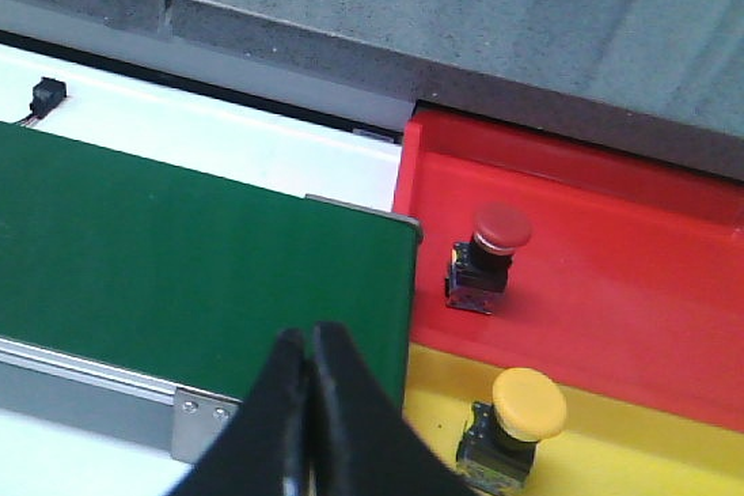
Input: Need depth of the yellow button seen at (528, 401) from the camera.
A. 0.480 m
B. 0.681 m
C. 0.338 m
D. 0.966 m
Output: C. 0.338 m
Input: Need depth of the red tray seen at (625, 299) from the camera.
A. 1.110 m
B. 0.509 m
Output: B. 0.509 m
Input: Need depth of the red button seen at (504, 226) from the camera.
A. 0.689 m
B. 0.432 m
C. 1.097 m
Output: B. 0.432 m
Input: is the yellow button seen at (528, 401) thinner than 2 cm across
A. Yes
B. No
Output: B. No
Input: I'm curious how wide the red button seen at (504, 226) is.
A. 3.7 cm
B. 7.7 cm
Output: A. 3.7 cm
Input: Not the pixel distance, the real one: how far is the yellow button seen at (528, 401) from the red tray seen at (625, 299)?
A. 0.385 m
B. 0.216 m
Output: B. 0.216 m
